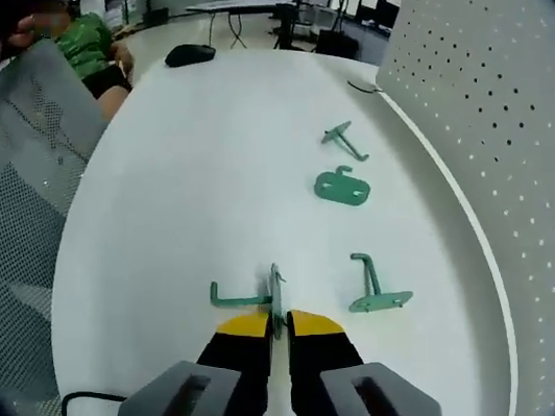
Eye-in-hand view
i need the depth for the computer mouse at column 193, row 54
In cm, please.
I'd say 31.4 centimeters.

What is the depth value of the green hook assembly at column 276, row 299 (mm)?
That's 116 millimeters.

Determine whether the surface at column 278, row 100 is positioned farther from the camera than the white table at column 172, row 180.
yes

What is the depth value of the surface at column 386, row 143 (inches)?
9.3 inches.

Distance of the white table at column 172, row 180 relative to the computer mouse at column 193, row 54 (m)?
roughly 0.307 meters

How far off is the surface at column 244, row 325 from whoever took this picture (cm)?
Close to 8.4 centimeters.

